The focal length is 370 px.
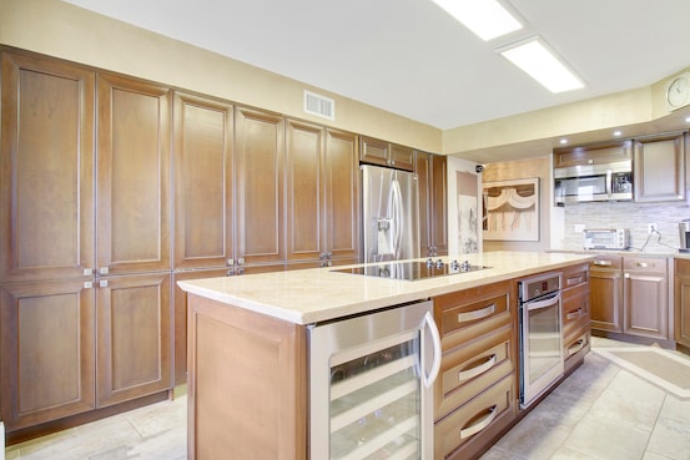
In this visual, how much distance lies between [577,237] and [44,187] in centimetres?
524

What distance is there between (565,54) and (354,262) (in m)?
2.54

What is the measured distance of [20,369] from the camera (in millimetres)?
2090

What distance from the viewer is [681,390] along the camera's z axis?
2.54 metres

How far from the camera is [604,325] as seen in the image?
12.6ft

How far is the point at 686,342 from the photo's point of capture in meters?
3.26

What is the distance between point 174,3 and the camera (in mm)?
2294

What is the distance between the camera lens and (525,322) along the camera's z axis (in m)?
2.04

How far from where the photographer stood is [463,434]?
163cm

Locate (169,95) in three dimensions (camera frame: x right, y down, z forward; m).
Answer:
(-1.21, -0.93, 2.65)

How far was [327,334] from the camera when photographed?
1.10m

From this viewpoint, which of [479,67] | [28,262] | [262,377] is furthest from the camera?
[479,67]

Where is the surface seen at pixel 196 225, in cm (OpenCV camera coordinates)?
(-106, -3, 273)

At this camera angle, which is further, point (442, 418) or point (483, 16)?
point (483, 16)

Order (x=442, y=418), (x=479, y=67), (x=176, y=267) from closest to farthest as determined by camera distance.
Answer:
(x=442, y=418)
(x=176, y=267)
(x=479, y=67)

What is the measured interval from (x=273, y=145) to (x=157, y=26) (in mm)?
1103

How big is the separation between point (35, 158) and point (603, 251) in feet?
16.3

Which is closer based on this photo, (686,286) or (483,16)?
(483,16)

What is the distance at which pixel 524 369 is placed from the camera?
203 centimetres

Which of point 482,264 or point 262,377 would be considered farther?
point 482,264

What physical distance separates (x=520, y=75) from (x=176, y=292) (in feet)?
10.8

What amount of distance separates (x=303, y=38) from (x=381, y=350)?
2287 millimetres

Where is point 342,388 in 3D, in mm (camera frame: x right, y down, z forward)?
(-6, 503, 1175)
